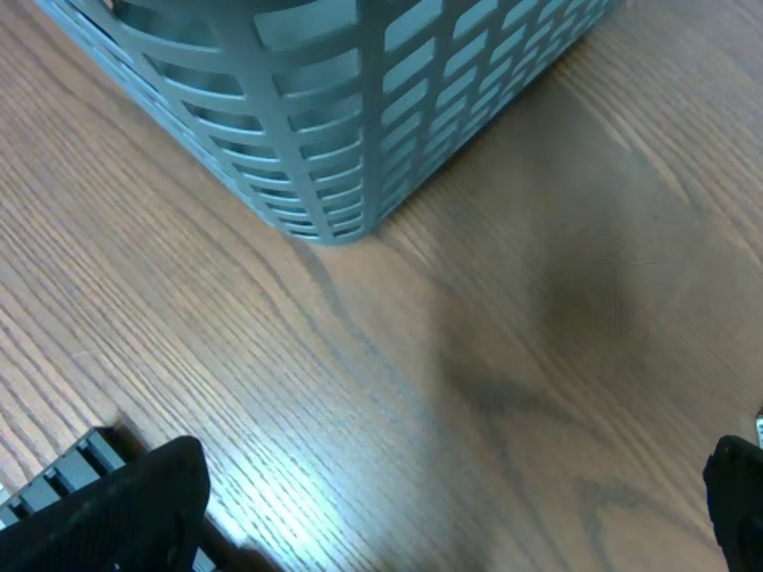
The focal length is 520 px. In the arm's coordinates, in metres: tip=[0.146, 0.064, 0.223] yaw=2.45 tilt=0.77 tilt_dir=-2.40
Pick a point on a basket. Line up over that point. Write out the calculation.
Basket: pixel (320, 96)
Going straight down, the gripper lands at: (400, 455)
Gap right in the image ~ -0.036 m
Gap up in the image ~ 0.109 m
Image right, in the arm's axes = (cos(yaw), sin(yaw)) = (cos(2.45), sin(2.45)) = (-0.770, 0.638)
Image up, in the arm's axes = (-sin(yaw), cos(yaw)) = (-0.638, -0.770)
Move = gap right * image right + gap up * image up = -0.036 * (-0.770, 0.638) + 0.109 * (-0.638, -0.770) = (-0.042, -0.107) m
Goal = tip + move = (0.146, 0.064) + (-0.042, -0.107) = (0.104, -0.043) m
Length of the move = sqrt((-0.042)**2 + (-0.107)**2) = 0.115 m
Lined up before moving (within 0.02 m)? 0.115 >= 0.02, so no
